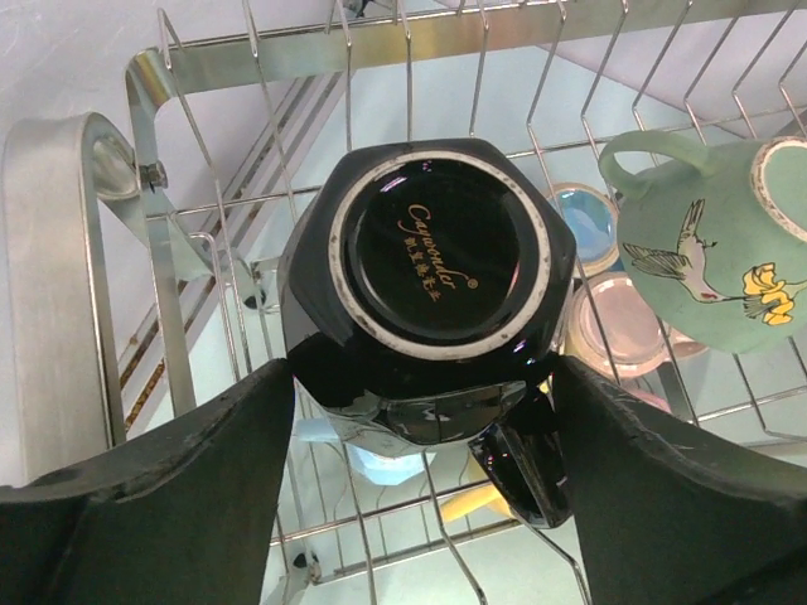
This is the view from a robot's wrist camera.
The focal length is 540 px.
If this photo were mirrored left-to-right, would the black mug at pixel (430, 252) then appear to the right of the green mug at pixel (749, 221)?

yes

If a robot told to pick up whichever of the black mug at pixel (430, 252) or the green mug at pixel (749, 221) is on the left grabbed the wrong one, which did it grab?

the green mug

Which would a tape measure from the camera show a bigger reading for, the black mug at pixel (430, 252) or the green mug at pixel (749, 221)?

the green mug

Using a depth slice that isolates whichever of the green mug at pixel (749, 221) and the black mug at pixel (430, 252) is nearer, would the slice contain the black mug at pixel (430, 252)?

yes

